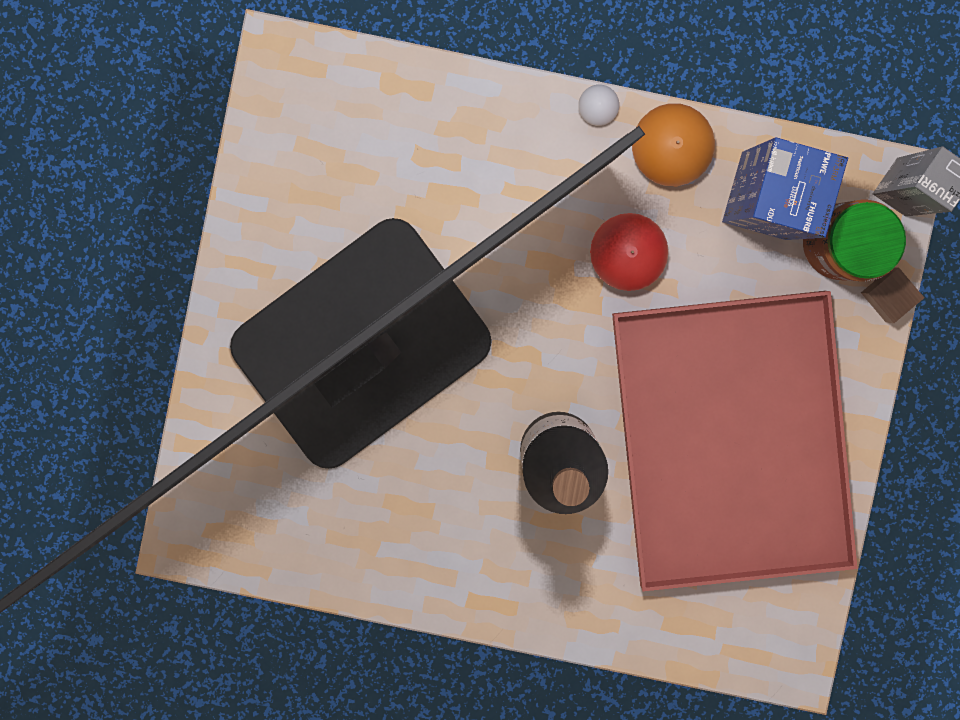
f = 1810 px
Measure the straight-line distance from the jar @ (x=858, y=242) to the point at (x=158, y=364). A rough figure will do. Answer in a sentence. It's about 1.3 m.
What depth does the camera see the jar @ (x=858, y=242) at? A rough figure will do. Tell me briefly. 1.6 m, roughly.
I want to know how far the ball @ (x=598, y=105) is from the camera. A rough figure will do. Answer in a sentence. That's 1.7 m.
